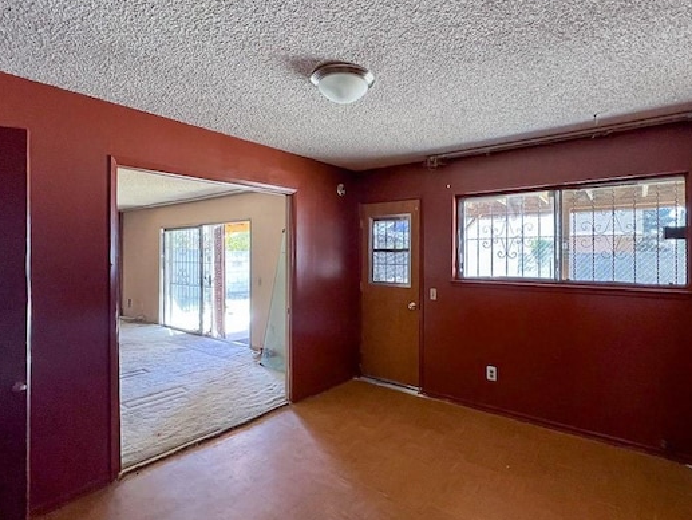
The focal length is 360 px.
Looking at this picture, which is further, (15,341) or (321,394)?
(321,394)

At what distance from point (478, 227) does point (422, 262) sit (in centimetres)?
65

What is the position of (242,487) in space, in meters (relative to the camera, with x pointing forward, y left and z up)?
(2.26, 0.62, -1.38)

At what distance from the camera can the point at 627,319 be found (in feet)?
8.25

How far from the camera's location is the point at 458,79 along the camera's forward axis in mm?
1899

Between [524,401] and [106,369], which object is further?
[524,401]

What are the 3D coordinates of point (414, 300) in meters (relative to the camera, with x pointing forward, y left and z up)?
(3.68, -0.72, -0.42)

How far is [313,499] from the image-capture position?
2.11 m

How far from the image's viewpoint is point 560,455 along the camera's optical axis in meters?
2.47

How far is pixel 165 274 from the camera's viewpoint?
7.31m

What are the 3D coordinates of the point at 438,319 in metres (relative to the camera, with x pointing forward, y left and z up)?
(3.51, -0.92, -0.59)

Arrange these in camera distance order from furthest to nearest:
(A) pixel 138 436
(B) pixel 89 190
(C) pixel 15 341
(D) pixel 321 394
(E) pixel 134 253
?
(E) pixel 134 253 → (D) pixel 321 394 → (A) pixel 138 436 → (B) pixel 89 190 → (C) pixel 15 341

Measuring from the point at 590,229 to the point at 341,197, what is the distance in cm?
238

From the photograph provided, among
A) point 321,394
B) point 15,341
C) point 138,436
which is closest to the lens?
point 15,341

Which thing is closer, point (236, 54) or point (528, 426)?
point (236, 54)

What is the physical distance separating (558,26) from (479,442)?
2.66 metres

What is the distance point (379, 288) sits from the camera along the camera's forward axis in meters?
3.98

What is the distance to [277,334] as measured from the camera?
16.0ft

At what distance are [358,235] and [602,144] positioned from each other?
2436 millimetres

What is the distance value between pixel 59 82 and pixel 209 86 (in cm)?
80

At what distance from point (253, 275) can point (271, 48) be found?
418 cm

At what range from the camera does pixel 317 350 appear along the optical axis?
3.74 metres

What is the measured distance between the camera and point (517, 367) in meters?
3.02
